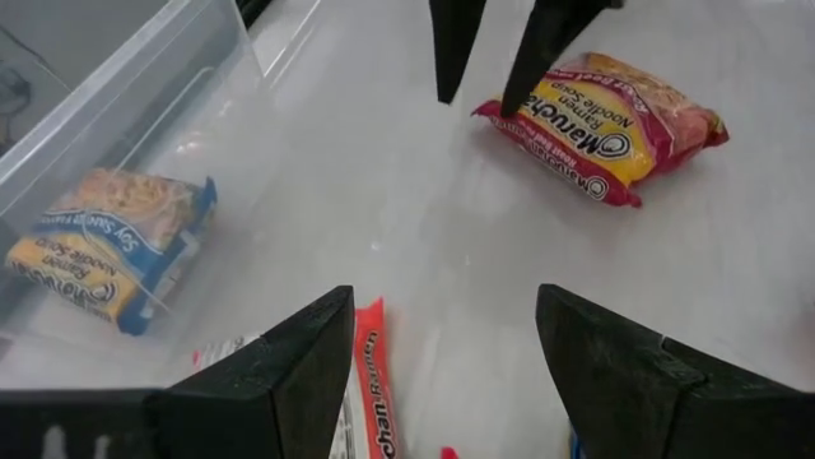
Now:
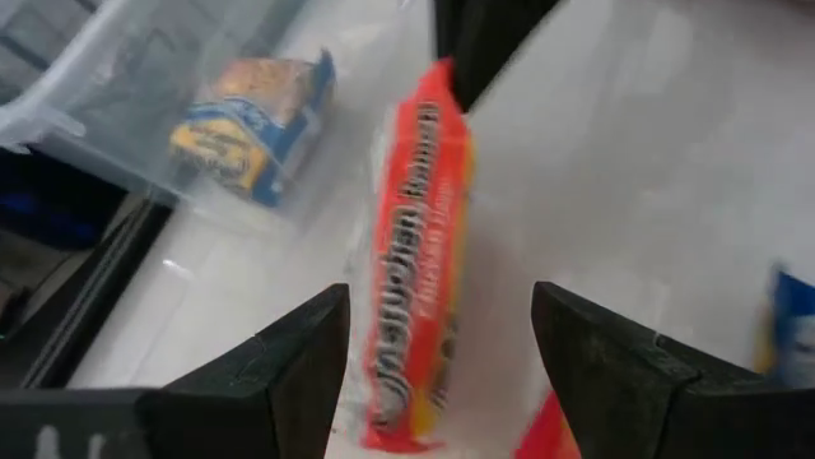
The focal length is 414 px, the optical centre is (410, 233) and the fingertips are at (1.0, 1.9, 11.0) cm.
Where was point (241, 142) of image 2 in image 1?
[105, 264]
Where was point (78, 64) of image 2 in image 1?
out of view
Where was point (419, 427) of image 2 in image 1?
out of view
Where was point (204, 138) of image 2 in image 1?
[57, 255]
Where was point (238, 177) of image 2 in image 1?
[101, 304]
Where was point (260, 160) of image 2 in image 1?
[130, 285]
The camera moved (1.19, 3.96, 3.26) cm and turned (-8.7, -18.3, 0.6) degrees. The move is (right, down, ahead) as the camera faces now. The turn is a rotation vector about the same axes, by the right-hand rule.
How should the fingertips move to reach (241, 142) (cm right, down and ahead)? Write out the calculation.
Same point in image 1: (105, 264)
Lens distortion: small
With the camera's turn undone = (105, 264) rotated by (8.7, 18.3, -0.6) degrees = (275, 203)
Disparity in y = 203 - 142 = 61 px
Pixels from centre = 203 - 233 = -30 px
Depth = (focal length * move down - pixels from centre * move ahead) / disparity = (414 * 3.96 - (-30) * 3.26) / 61 = (1639.44 - (-97.8)) / 61 = 1737.24 / 61 = 28.5 cm
Right of the camera: about -11.8 cm
Down from the camera: about -6.4 cm
From the fingertips = (right, down, depth) - fingertips = (-11.8, -6.4, 28.5) - (1.0, 1.9, 11.0) = (-12.8, -8.3, 17.5) cm
Between the fingers? no
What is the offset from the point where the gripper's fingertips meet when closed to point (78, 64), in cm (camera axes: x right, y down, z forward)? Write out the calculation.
Same point in image 1: out of view, so can't triangulate
Estimated depth: about 14.2 cm
Right of the camera: about -11.6 cm
Down from the camera: about -5.9 cm
From the fingertips = (right, down, depth) - fingertips = (-11.6, -5.9, 14.2) - (1.0, 1.9, 11.0) = (-12.6, -7.8, 3.2) cm
Between the fingers? no
